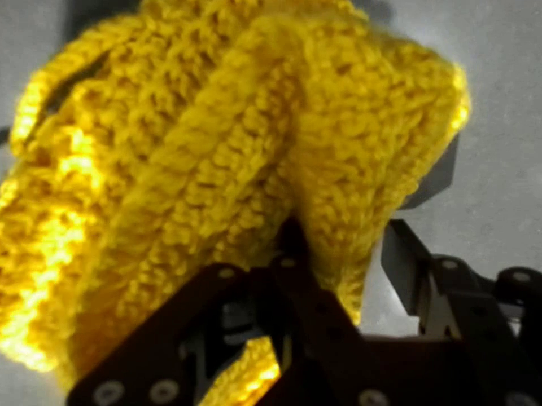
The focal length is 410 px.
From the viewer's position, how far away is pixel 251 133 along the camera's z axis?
0.123m

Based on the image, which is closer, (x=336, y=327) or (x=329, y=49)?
(x=336, y=327)

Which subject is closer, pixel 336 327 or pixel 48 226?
pixel 336 327

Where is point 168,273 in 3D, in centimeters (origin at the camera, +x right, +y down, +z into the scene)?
(-3.1, 2.2, 12.7)

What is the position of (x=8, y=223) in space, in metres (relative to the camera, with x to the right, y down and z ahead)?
(-0.078, 0.006, 0.123)

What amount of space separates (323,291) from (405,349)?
0.077 ft

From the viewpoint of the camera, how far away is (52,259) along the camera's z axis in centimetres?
12.6

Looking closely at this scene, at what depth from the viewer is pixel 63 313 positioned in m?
0.127

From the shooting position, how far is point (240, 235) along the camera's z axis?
0.430 feet

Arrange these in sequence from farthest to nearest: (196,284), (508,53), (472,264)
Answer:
(472,264), (508,53), (196,284)

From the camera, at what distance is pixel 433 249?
219mm

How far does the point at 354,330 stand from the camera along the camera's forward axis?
0.091 m

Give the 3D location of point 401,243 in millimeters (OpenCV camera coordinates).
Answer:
(48, 15, 153)

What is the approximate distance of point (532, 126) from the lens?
0.680 ft

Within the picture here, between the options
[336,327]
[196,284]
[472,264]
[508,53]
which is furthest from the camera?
[472,264]

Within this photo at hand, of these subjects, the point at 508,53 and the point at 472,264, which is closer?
the point at 508,53

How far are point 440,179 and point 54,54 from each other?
0.577 feet

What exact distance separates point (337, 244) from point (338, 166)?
24 millimetres

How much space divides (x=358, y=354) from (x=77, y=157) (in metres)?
0.095

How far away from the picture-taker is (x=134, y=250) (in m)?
0.125

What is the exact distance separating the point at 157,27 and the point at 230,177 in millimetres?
49

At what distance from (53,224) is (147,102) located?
1.82 inches

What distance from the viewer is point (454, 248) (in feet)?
0.727
